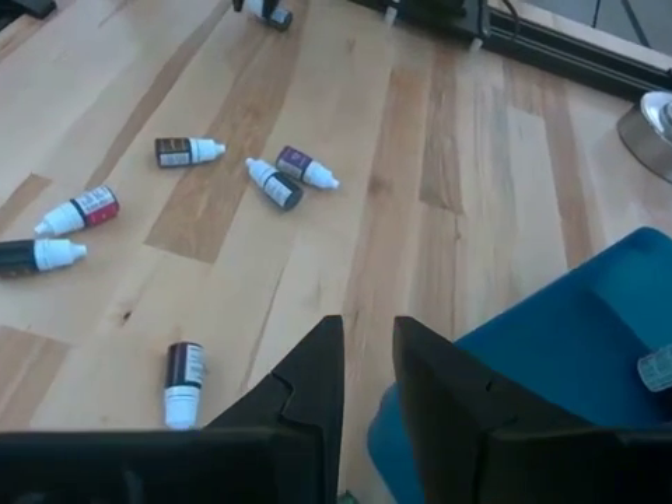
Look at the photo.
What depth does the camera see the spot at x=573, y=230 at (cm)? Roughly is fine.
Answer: 40
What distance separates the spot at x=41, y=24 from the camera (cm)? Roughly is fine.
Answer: 37
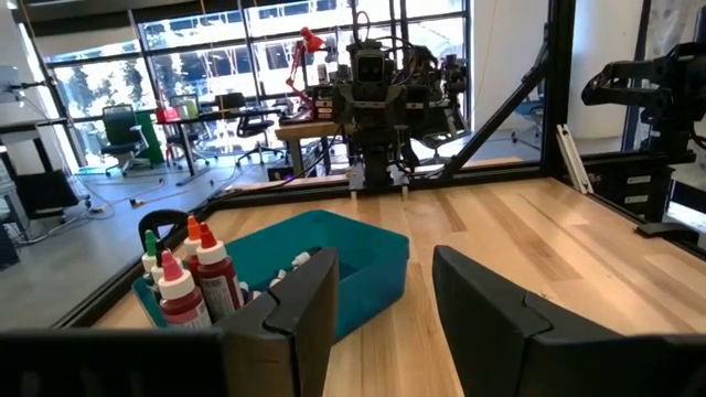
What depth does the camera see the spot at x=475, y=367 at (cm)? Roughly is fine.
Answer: 8
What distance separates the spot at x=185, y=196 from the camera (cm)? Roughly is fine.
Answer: 368
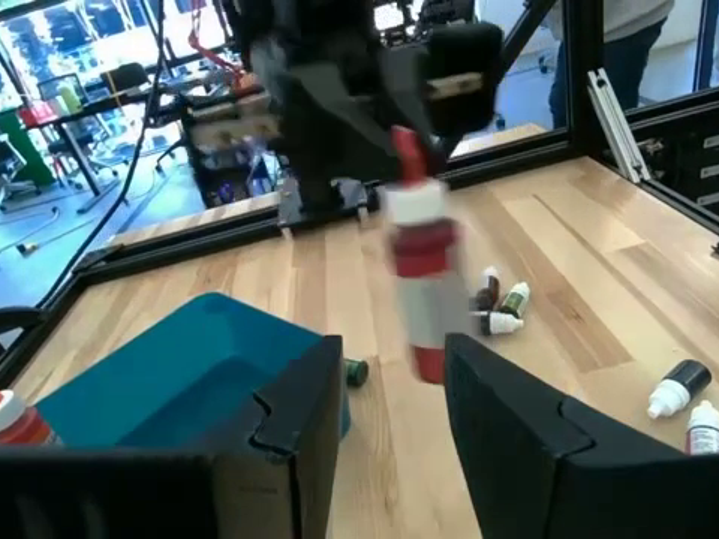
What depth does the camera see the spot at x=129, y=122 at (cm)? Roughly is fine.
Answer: 421
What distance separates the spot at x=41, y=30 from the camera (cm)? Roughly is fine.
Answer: 371
